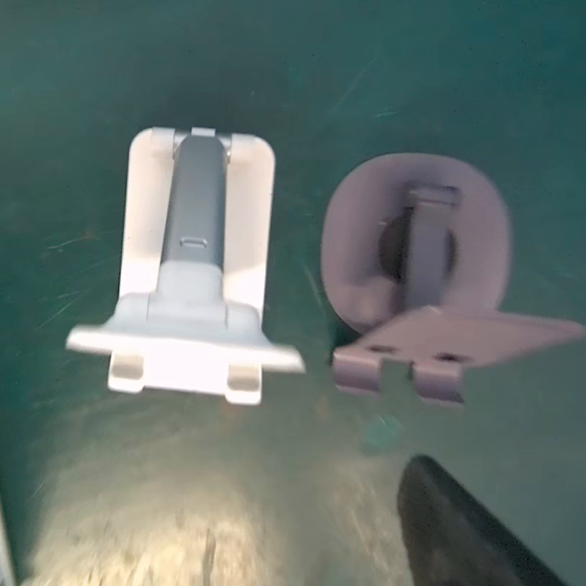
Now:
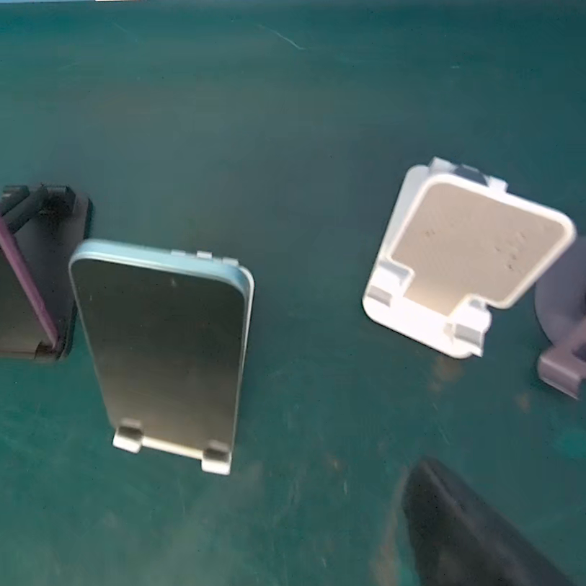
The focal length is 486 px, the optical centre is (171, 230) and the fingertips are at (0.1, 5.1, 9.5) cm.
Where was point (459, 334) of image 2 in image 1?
[233, 383]
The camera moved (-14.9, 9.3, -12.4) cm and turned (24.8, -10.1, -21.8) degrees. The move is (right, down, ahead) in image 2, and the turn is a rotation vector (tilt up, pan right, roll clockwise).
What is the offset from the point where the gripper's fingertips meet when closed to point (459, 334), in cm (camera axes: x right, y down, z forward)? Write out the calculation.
Match in image 1: (233, 383)
Lens distortion: small
Without the rotation = (233, 383) rotated by (-24.8, 10.1, 21.8) degrees = (222, 716)
Shift in y = 716 - 334 = 382 px
Pixels from centre = 716 - 230 = 486 px
Depth = (focal length * move down - pixels from centre * move ahead) / shift = (486 * 9.3 - 486 * (-12.4)) / 382 = (4519.8 - (-6026.4)) / 382 = 10546.2 / 382 = 27.6 cm
Right of the camera: about 16.3 cm
Down from the camera: about 5.5 cm
From the fingertips = (right, down, depth) - fingertips = (16.3, 5.5, 27.6) - (0.1, 5.1, 9.5) = (16.2, 0.4, 18.1) cm
Between the fingers? no
